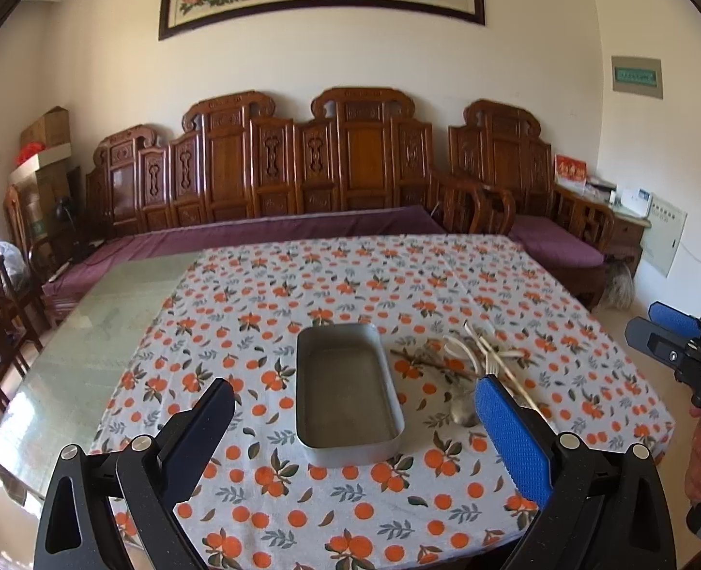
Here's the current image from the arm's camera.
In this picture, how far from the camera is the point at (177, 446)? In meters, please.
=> 0.07
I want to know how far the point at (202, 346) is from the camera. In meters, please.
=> 0.48
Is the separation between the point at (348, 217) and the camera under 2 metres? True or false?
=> true
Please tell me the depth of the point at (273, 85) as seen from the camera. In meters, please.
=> 1.25
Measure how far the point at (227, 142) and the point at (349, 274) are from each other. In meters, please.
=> 1.14
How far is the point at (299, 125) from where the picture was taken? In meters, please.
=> 1.32
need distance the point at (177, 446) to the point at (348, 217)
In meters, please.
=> 1.35
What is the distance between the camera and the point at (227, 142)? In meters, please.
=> 1.31
